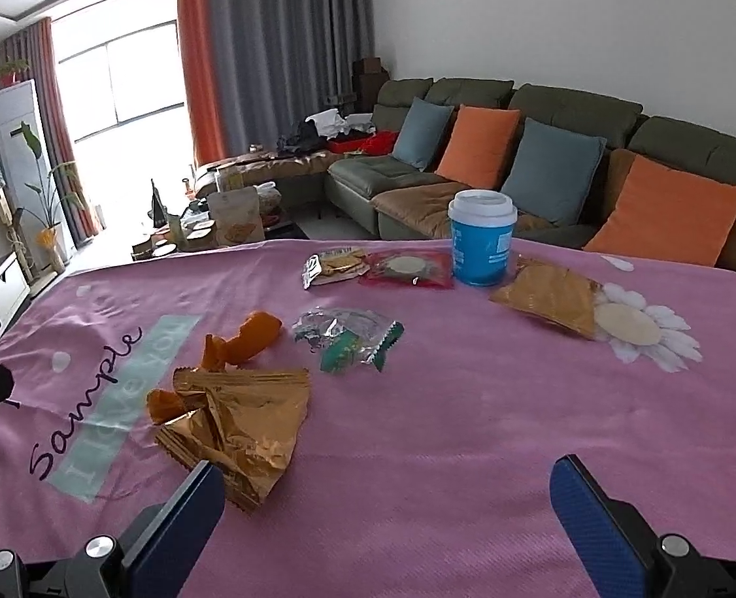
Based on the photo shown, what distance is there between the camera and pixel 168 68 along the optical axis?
3051 mm

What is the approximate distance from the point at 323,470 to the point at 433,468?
2.26 inches

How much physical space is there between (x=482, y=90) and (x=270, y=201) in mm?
1275

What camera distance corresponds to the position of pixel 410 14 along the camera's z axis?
8.591ft

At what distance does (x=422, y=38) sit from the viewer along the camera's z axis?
258.6cm

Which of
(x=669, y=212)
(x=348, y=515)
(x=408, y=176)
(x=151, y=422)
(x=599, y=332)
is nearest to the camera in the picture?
(x=348, y=515)

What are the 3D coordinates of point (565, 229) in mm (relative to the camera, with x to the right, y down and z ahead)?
(650, -248, 1219)

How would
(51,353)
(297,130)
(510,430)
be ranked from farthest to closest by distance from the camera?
1. (297,130)
2. (51,353)
3. (510,430)

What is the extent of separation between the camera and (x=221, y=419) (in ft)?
0.664

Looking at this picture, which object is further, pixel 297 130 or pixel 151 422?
pixel 297 130

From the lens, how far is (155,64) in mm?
2964

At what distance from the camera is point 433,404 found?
9.09 inches

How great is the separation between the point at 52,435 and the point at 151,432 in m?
0.096

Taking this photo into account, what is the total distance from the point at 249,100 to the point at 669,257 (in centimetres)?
348.4

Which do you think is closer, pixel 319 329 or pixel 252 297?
pixel 319 329

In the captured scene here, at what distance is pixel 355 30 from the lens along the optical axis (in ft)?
10.631

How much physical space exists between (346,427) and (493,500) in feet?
0.304

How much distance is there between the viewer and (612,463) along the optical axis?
0.575 feet

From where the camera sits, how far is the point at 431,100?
2223 millimetres

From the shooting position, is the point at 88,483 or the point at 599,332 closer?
the point at 88,483

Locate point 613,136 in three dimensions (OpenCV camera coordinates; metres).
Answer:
(0.895, -0.644, 1.215)

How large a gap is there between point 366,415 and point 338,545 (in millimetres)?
83

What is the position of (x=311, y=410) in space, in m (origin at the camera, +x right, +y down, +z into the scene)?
(-0.034, 0.067, 0.234)
